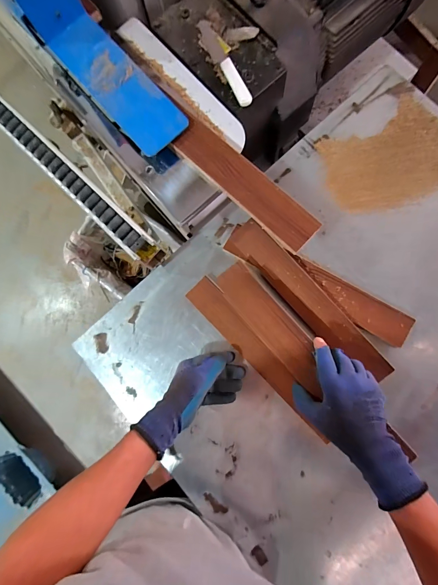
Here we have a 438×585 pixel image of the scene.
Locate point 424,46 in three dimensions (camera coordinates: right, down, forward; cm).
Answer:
(54.9, -65.4, 81.9)

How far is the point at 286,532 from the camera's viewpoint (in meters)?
0.51

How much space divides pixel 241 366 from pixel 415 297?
33.4 cm

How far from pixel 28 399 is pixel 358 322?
149.1 centimetres

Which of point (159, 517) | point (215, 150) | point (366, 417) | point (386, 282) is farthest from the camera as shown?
point (386, 282)

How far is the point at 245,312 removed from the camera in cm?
49.5

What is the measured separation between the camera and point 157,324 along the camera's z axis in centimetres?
57.0

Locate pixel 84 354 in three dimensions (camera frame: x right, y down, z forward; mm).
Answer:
(-251, 115, 573)

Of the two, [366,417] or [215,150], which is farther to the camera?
[215,150]

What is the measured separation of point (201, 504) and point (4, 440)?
1.12 m

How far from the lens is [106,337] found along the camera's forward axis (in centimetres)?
57.4

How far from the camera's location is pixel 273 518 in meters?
0.51

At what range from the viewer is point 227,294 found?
503mm

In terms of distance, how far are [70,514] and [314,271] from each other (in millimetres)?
475

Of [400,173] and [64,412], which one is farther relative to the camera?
[64,412]

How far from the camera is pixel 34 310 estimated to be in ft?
4.78

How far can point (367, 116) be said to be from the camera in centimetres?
57.9

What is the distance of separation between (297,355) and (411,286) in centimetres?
26.8

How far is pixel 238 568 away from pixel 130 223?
435 mm

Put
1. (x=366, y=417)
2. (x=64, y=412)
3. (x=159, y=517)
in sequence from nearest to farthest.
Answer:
(x=366, y=417), (x=159, y=517), (x=64, y=412)

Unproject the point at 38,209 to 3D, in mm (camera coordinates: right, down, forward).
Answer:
(-868, -400, 1476)

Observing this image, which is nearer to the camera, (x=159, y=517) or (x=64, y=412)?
(x=159, y=517)

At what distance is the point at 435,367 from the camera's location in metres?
0.52
